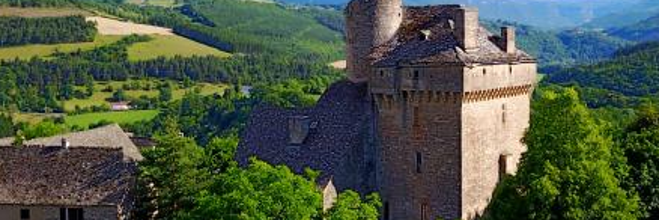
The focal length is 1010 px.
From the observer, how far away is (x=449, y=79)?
57.7 m

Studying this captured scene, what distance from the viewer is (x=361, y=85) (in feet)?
215

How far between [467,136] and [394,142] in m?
4.67

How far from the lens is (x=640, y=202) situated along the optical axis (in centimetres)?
6605

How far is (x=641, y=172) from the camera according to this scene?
2639 inches

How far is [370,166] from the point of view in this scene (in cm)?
6297

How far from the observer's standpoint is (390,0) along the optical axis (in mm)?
64044

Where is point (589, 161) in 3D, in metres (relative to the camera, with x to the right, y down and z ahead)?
(15.01, 3.01, 58.03)

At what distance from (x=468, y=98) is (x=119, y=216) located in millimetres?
22200

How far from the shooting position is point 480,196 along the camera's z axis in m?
60.6

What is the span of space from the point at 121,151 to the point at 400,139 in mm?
18335

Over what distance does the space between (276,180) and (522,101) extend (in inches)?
705

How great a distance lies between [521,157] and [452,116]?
637 cm

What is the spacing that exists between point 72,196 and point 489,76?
1041 inches

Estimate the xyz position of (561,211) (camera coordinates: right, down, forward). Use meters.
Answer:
(13.35, 5.84, 57.69)

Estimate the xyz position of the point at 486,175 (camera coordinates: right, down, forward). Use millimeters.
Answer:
(9519, 3966, 61044)

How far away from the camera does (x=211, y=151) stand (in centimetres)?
6820

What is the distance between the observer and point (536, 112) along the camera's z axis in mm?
60870
